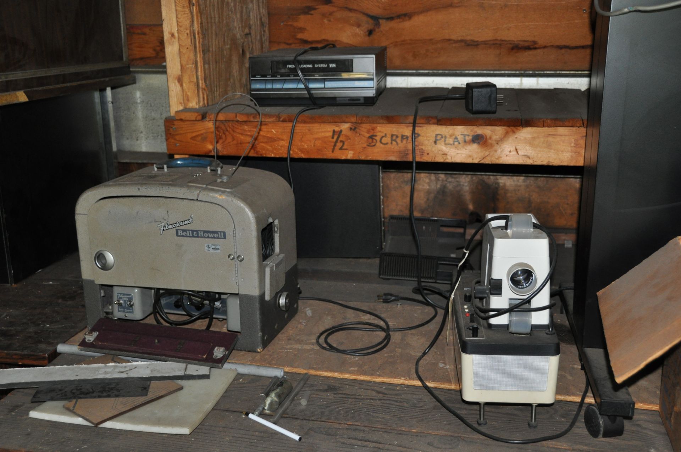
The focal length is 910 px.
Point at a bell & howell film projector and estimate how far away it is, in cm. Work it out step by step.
Position in the image: (192, 249)
Edge pixels: (77, 233), (294, 263)
Size in the image = √((294 - 77)² + (263 - 233)²) = 219 px
Real size ≈ 44.6 cm
Distance = focal length × real size / size in the image = 910 × 44.6 / 219 = 185.3 cm
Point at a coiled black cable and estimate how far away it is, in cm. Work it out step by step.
Position in the image: (366, 326)
Edge pixels: (316, 335), (436, 314)
Size in the image = √((436 - 316)² + (335 - 314)²) = 122 px
Real size ≈ 26.6 cm
Distance = focal length × real size / size in the image = 910 × 26.6 / 122 = 198.4 cm
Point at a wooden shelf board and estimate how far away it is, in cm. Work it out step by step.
Position in the image: (393, 128)
Edge pixels: (165, 132), (584, 128)
Size in the image = √((584 - 165)² + (132 - 128)²) = 419 px
Real size ≈ 94.4 cm
Distance = focal length × real size / size in the image = 910 × 94.4 / 419 = 205.0 cm
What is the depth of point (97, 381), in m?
1.749
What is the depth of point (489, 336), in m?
1.671
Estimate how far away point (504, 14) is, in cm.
242.3
